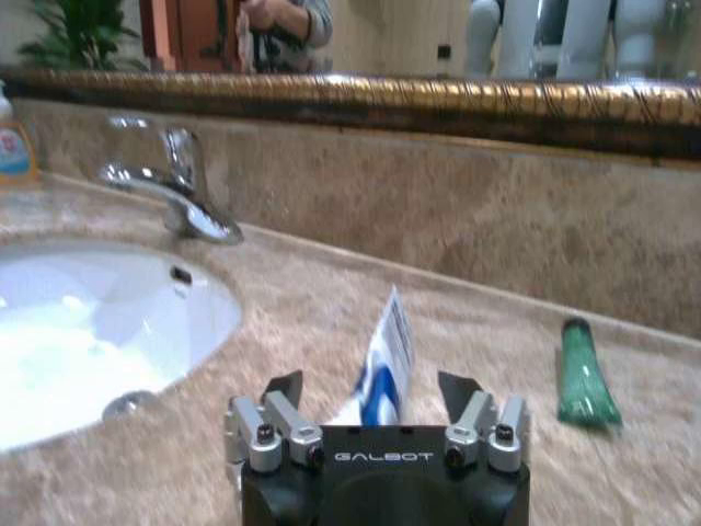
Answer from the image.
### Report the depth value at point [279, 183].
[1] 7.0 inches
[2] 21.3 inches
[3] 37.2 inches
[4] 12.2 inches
[2] 21.3 inches

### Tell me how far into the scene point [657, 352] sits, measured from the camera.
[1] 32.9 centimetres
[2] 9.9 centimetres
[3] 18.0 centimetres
[1] 32.9 centimetres

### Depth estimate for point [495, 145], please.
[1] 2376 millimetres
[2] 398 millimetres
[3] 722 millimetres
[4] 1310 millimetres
[2] 398 millimetres

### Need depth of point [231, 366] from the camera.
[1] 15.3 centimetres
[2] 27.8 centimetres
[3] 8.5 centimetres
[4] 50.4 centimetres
[2] 27.8 centimetres

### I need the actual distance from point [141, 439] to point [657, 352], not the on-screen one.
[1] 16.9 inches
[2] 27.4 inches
[1] 16.9 inches

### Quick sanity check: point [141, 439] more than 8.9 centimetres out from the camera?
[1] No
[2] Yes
[2] Yes

